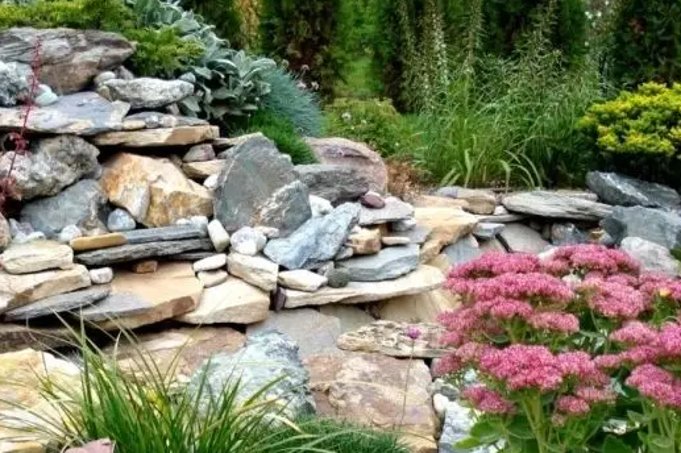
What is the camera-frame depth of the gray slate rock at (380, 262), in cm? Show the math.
Opposite edges: (348, 276), (420, 254)
Real span parallel to the image plane: about 36.7 cm
Apparent span = sqrt((420 - 348)^2 + (276 - 254)^2) = 75 px
Focal length: about 1160 px
Distance = focal length * real span / apparent span = 1160 * 36.7 / 75 = 567.6 cm
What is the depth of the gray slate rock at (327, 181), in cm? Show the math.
Opposite edges: (299, 179), (367, 183)
Real span parallel to the image plane: about 35.3 cm
Apparent span = sqrt((367 - 299)^2 + (183 - 179)^2) = 68 px
Distance = focal length * real span / apparent span = 1160 * 35.3 / 68 = 602.2 cm
